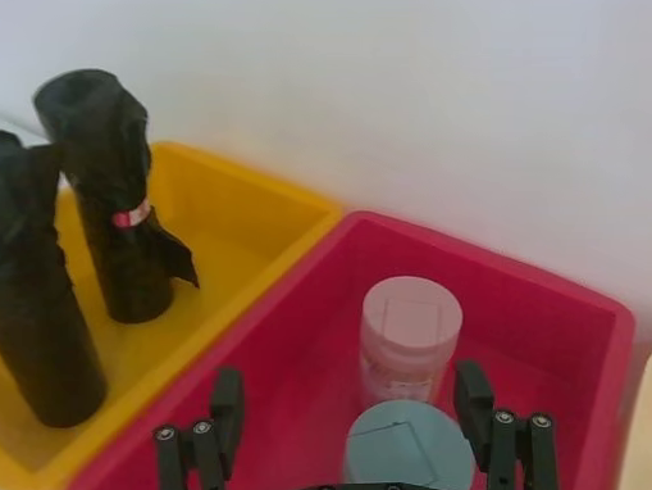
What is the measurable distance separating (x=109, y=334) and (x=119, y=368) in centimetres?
3.1

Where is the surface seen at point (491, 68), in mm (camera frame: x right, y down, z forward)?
(86, -92, 266)

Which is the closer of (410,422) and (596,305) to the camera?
(410,422)

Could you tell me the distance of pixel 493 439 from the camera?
14.0cm

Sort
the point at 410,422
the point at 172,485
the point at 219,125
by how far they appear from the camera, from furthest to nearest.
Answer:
the point at 219,125, the point at 410,422, the point at 172,485

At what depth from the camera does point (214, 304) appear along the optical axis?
0.360m

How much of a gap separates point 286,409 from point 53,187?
17.2 centimetres

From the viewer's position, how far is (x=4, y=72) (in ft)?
1.755

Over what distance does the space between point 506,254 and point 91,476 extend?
9.99 inches

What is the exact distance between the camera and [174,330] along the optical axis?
34.2cm

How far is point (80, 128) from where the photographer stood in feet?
0.826

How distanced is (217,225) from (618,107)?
0.291 meters

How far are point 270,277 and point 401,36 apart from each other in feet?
0.501

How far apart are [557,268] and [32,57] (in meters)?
0.503

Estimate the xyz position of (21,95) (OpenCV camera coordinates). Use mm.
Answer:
(-324, -158, 539)

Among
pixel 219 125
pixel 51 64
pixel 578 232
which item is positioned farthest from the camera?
pixel 51 64

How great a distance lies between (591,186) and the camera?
0.268m

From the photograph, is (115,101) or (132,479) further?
(115,101)

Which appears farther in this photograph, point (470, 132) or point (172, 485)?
point (470, 132)

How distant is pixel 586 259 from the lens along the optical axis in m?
0.289

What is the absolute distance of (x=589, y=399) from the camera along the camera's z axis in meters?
0.241

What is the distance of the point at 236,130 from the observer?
0.390 metres

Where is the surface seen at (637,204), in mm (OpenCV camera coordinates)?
(161, -21, 259)
